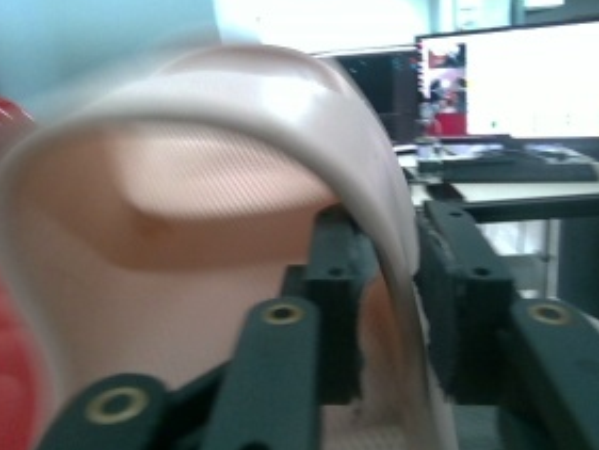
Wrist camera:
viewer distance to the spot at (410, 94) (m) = 1.5
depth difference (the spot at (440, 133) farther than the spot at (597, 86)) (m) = 0.3
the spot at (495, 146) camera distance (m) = 1.5
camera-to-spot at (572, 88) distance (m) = 1.3
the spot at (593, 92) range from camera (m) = 1.3
